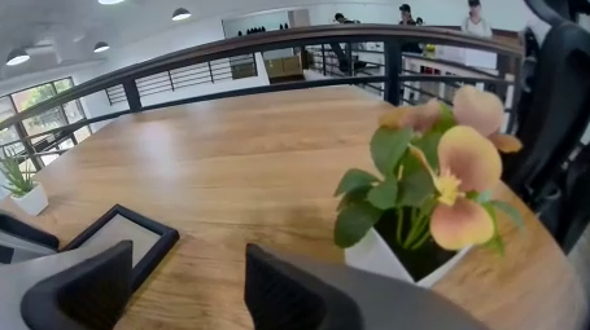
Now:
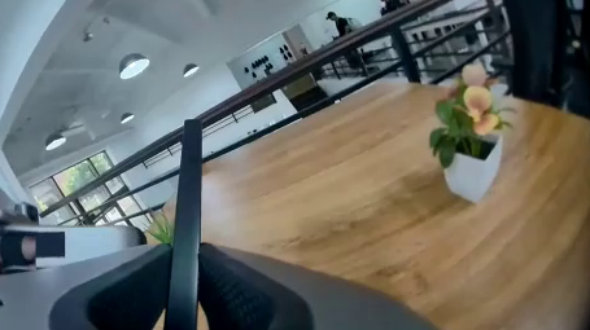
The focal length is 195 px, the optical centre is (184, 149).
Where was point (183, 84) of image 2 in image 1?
[168, 27]
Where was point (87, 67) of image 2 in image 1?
out of view
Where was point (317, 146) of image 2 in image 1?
[235, 128]
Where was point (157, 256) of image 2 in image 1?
on the gripper
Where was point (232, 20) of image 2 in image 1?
out of view
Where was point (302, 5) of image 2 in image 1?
out of view
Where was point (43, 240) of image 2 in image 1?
on the gripper
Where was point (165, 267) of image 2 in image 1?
on the gripper
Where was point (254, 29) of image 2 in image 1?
out of view
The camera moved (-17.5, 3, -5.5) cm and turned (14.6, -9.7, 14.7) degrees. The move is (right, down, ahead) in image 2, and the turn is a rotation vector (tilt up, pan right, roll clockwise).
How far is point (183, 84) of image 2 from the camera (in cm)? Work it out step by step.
In image 1: (168, 27)
Lens distortion: too large to triangulate
Depth: about 613.0 cm
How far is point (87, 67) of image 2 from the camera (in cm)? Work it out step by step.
In image 1: out of view, so can't triangulate
Depth: about 379.7 cm
